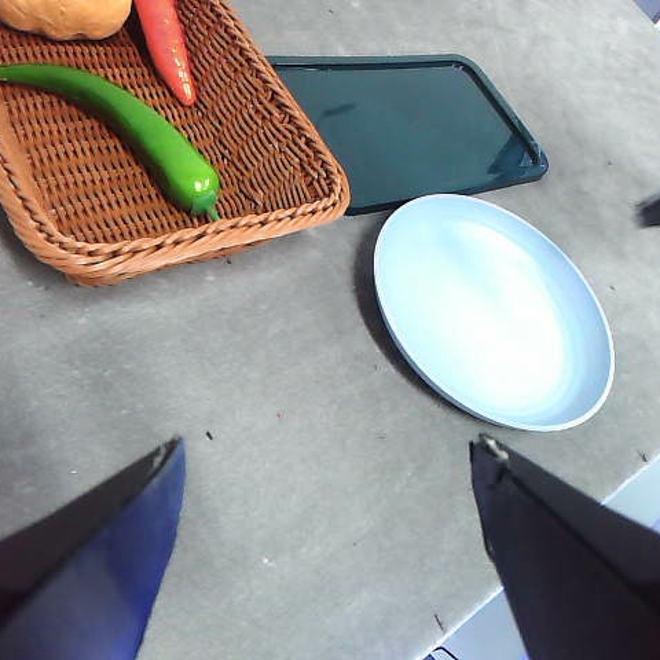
To drag the green pepper at pixel 180,171 away from the pale yellow round food at pixel 50,24, should I pull it rightward in the picture?
yes
If you swept your gaze across the photo from one side edge to the other, which edge, left or right, should you start from to reach the long orange-red food at pixel 162,30 as early as possible?
left
If a line-scan sensor read this frame column by column starting from the left edge, which would it capture first, the pale yellow round food at pixel 50,24 or the green pepper at pixel 180,171?
the pale yellow round food
